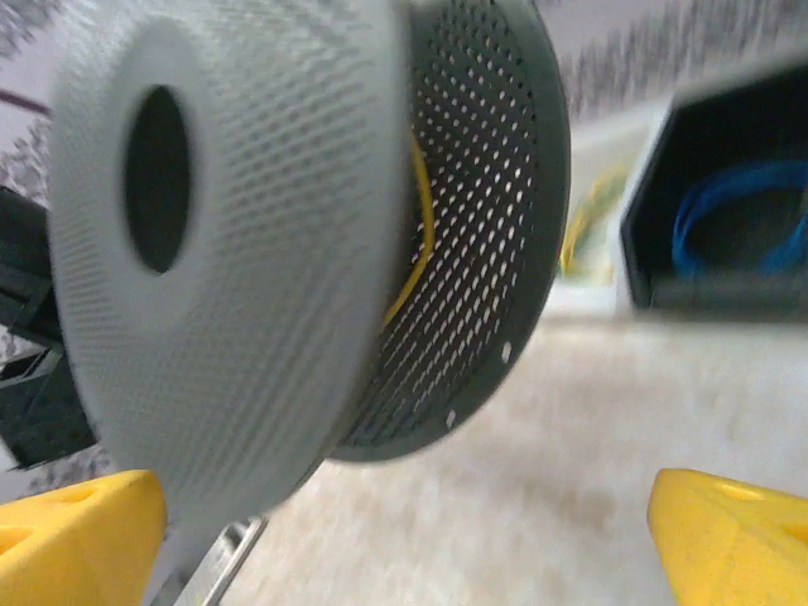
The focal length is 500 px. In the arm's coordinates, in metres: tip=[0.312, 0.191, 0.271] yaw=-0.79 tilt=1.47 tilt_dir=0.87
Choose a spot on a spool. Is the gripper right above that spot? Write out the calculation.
Spool: pixel (253, 226)
Going straight down, the gripper lands: below the image
Gap right in the image: about 0.001 m
Gap up in the image: about 0.040 m
Image right, in the arm's axes = (cos(yaw), sin(yaw)) = (cos(-0.79), sin(-0.79)) = (0.704, -0.710)
Image up, in the arm's axes = (-sin(yaw), cos(yaw)) = (0.710, 0.704)
Move = gap right * image right + gap up * image up = 0.001 * (0.704, -0.710) + 0.040 * (0.710, 0.704) = (0.029, 0.027) m
Target = tip + move = (0.312, 0.191) + (0.029, 0.027) = (0.341, 0.218) m
Distance to move = sqrt(0.029^2 + 0.027^2) = 0.040 m
Lined up (within 0.02 m)? 0.040 >= 0.02, so no
